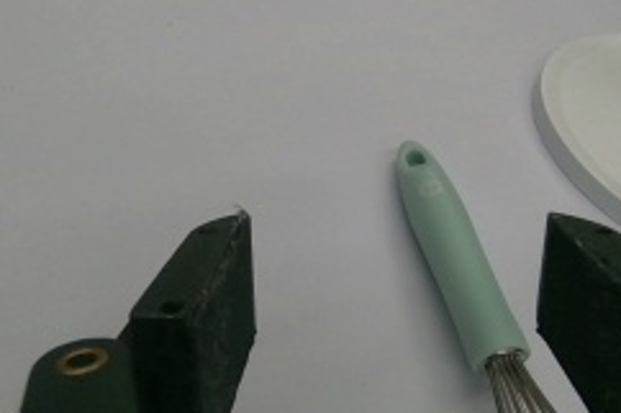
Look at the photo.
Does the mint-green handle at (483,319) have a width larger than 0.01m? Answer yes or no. yes
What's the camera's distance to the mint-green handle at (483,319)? 20.2cm
